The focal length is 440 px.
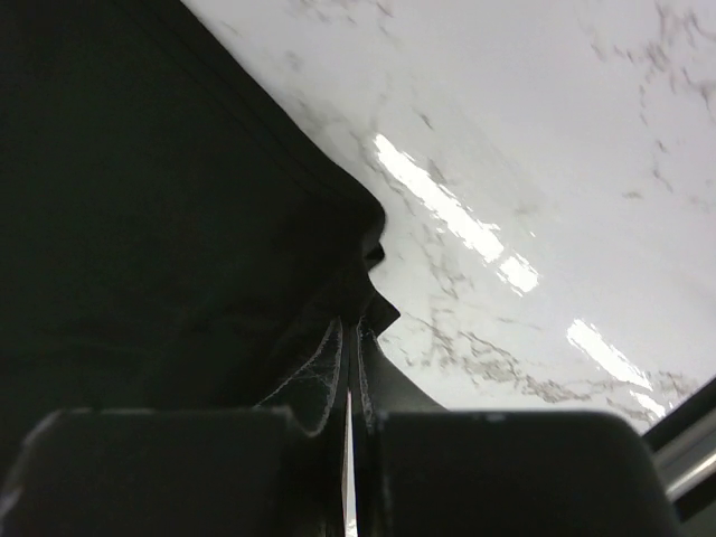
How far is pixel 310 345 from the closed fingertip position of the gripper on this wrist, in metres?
0.051

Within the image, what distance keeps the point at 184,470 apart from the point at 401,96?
0.159 m

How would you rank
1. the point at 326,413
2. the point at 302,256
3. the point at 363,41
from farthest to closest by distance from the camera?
1. the point at 302,256
2. the point at 363,41
3. the point at 326,413

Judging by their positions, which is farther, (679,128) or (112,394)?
(112,394)

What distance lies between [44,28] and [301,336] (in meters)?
0.149

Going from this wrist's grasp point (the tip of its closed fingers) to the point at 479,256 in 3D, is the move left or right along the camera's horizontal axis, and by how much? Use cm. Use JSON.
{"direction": "right", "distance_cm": 5.5}

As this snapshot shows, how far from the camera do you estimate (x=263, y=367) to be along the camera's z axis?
7.71 inches

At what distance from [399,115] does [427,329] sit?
3.63 inches

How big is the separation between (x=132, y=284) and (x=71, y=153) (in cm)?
5.6

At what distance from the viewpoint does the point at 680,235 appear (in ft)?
0.617

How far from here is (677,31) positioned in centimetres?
16.3

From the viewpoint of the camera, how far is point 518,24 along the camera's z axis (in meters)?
0.160

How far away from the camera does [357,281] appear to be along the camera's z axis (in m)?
0.185

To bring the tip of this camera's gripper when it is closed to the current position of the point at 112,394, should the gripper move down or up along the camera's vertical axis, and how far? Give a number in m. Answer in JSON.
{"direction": "down", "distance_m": 0.036}

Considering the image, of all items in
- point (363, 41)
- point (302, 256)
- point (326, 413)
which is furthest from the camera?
point (302, 256)

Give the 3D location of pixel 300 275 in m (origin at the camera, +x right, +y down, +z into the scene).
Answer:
(-0.023, 0.003, 0.184)

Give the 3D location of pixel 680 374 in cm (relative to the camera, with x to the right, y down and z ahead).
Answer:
(15.8, 5.1, 21.0)

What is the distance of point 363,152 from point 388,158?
10mm

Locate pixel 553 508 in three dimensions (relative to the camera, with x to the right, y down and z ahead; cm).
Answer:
(1.3, 1.6, 2.9)

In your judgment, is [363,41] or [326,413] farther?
[363,41]

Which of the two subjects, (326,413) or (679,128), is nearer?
(326,413)

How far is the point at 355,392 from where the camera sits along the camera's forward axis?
0.087 meters

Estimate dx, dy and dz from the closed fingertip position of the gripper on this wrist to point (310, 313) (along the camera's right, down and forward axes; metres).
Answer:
(-0.018, -0.002, 0.040)

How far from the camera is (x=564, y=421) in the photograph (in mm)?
34

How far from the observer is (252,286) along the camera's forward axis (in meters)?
0.185

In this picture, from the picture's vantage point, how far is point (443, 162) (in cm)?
17.4

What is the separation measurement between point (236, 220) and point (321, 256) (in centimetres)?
3.7
